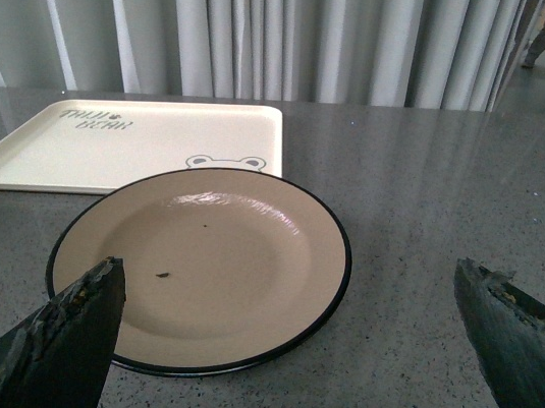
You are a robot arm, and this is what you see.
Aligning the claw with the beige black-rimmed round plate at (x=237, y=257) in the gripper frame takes 1.7 centimeters to the left and 16.0 centimeters down.
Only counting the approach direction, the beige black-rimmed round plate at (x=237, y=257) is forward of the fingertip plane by 18.8 centimeters.
